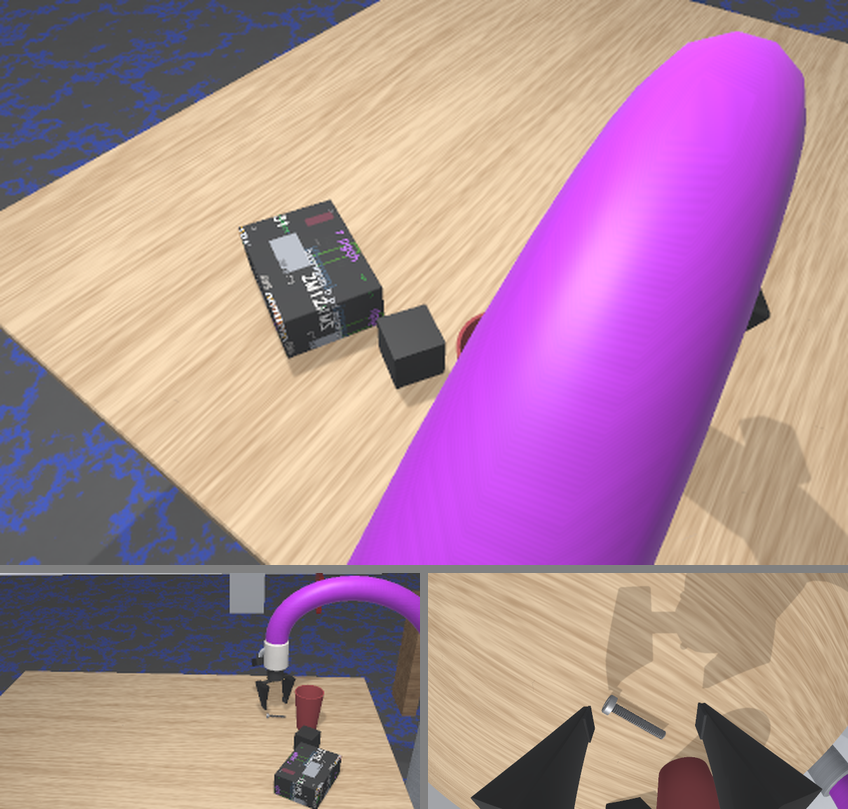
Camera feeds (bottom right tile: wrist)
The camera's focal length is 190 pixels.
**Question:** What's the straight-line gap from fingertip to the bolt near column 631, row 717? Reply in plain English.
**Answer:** The distance separating the bolt near column 631, row 717 from the fingertips is 27 mm.

